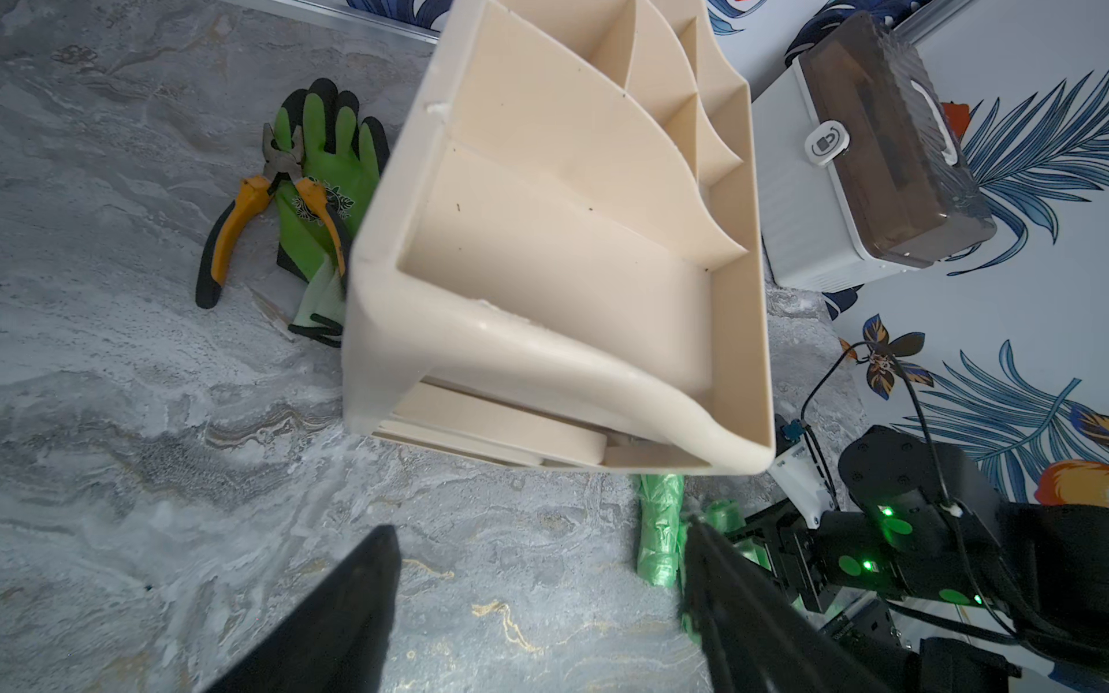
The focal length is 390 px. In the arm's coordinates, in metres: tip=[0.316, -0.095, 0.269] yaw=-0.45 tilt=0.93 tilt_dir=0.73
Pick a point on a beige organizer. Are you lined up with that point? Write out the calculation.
Beige organizer: at (556, 335)
Where the gripper would land if lowered straight down: (401, 505)
Gap right in the picture ≈ -0.009 m (measured parallel to the ground, though from here the point appears right of the landing spot)
Gap up in the picture ≈ 0.044 m
Picture right, in the arm's axes = (cos(yaw), sin(yaw)) = (cos(-0.45), sin(-0.45)) = (0.900, -0.435)
Picture up, in the arm's axes = (-sin(yaw), cos(yaw)) = (0.435, 0.900)
Move = gap right · picture right + gap up · picture up = -0.009 · (0.900, -0.435) + 0.044 · (0.435, 0.900) = (0.011, 0.044) m
Goal = tip + move = (0.316, -0.095) + (0.011, 0.044) = (0.327, -0.051) m
Distance to move = √(0.011² + 0.044²) = 0.045 m
Lined up (within 0.02 m)? 0.045 ≥ 0.02, so no
